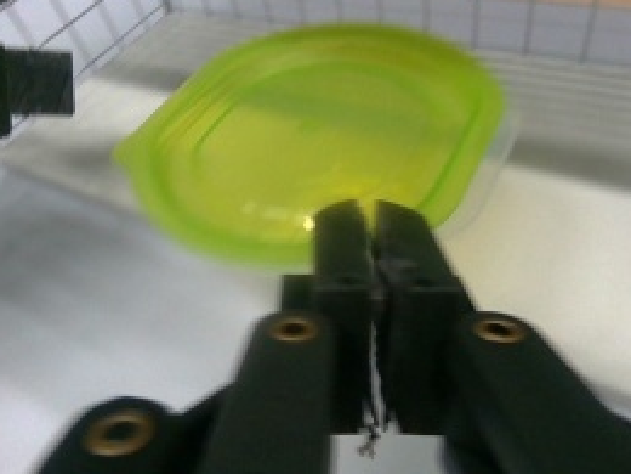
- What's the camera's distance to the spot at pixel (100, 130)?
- That's 27.9cm.
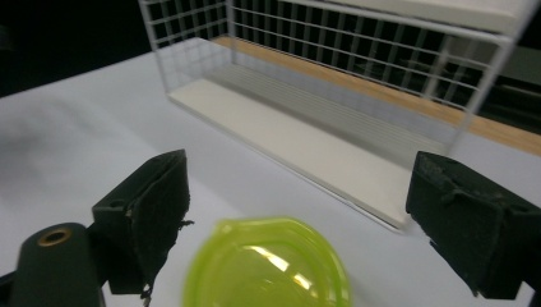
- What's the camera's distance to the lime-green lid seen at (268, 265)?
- That's 19.1cm.
